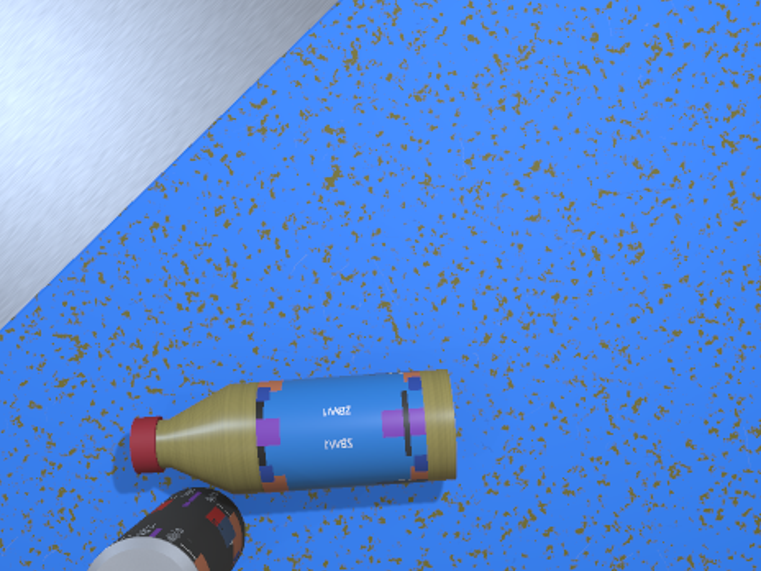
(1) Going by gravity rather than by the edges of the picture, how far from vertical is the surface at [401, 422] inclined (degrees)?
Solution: 79 degrees
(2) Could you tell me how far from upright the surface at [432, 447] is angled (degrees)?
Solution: 74 degrees
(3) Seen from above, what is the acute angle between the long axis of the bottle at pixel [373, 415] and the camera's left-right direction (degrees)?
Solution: 4 degrees
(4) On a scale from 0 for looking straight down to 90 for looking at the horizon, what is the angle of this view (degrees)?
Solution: 3 degrees
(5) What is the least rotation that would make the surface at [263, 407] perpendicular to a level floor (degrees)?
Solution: 53 degrees
